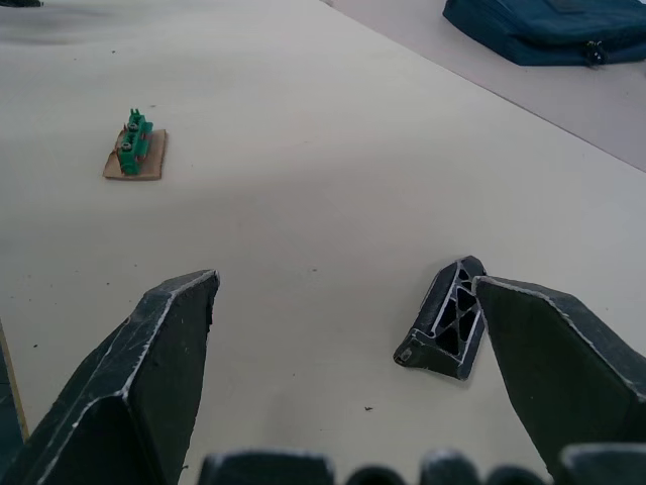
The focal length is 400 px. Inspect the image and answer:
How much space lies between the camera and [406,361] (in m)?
0.161

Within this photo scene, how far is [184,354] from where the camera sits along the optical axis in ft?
0.252

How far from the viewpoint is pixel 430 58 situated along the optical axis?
0.411 meters

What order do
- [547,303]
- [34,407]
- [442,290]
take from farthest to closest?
[442,290] > [34,407] > [547,303]

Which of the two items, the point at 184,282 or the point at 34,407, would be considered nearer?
the point at 184,282

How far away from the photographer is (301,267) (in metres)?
0.191

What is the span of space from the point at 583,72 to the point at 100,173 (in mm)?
484

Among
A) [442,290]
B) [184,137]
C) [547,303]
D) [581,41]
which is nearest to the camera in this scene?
[547,303]

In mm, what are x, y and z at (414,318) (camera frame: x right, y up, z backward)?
(39, -33, -178)

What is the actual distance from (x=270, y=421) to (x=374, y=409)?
3.9 centimetres

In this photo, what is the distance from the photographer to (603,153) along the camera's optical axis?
0.303m

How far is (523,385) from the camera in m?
0.083

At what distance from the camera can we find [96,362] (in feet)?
0.203

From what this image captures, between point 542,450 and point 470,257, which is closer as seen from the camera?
point 542,450

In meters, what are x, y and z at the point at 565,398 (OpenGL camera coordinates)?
(0.042, -0.027, -0.070)

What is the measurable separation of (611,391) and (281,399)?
4.23 inches

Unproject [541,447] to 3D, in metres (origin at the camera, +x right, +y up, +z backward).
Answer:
(0.042, -0.040, -0.078)

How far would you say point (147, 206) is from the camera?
208 mm

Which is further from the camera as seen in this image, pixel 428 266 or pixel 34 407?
pixel 428 266

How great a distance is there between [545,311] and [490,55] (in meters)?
0.449

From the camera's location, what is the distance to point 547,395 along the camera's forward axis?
2.95 inches

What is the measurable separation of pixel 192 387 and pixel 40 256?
0.143 metres

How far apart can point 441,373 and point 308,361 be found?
0.054m
